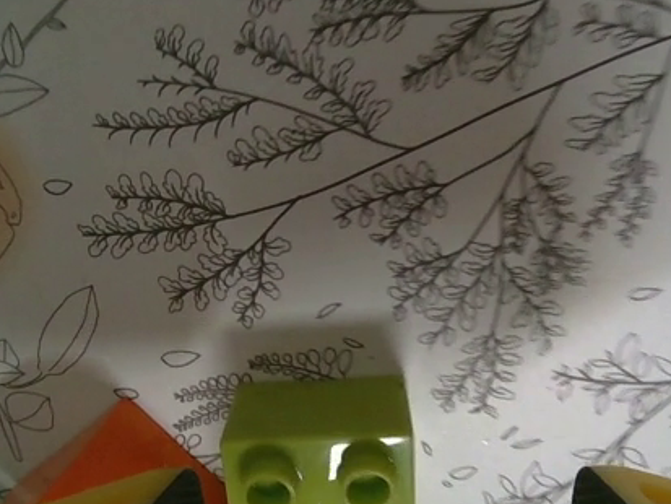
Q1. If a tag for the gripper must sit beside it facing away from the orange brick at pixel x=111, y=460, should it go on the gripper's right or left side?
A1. right

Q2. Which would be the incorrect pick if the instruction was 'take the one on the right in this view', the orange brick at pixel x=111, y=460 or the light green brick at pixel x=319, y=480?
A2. the orange brick

